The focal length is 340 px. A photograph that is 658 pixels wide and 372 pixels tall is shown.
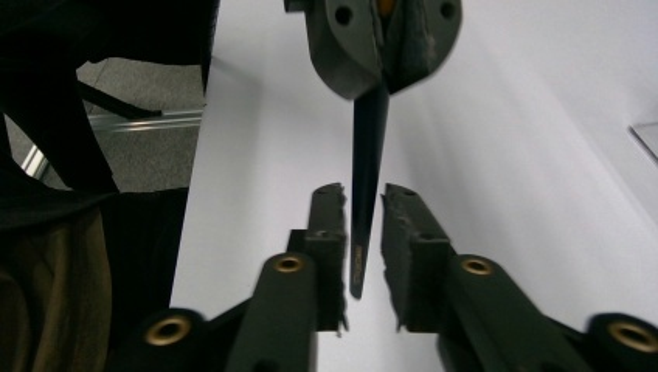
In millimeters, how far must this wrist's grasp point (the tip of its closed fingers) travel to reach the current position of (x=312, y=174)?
133

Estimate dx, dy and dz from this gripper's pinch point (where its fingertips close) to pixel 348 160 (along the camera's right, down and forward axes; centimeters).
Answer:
(0.6, -2.6, 13.6)

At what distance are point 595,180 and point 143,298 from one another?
0.371m

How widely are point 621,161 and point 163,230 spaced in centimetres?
39.5

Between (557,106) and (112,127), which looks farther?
(112,127)

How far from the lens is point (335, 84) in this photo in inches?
2.67

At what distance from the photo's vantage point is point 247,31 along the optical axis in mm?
347

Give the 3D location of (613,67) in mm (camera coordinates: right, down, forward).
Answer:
(256, -107, 301)

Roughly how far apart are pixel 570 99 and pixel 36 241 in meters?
0.472

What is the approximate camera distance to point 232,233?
217 mm

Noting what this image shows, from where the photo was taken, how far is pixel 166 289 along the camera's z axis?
12.22 inches

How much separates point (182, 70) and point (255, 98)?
1064 millimetres

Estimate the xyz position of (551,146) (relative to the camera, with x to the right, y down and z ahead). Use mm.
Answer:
(166, -30, 250)

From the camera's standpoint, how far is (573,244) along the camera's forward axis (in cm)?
20.5

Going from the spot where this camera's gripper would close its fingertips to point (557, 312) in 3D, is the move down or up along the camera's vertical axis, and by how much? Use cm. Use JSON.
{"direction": "down", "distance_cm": 6.2}

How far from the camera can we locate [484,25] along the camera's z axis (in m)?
0.347

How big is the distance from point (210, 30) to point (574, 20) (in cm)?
38.2

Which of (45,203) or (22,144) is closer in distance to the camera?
(45,203)

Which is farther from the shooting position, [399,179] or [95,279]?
[95,279]

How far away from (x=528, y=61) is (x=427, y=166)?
16.7cm

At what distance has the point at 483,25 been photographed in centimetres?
34.7

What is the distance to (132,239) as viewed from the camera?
32.7 centimetres

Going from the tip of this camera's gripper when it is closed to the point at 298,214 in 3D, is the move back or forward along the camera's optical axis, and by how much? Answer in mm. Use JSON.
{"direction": "forward", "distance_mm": 111}

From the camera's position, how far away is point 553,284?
19.2cm

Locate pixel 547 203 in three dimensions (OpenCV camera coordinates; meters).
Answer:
(0.145, 0.012, 0.223)

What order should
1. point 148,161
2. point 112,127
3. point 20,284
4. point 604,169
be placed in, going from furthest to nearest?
point 112,127 → point 148,161 → point 20,284 → point 604,169

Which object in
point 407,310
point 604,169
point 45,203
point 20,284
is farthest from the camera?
point 45,203
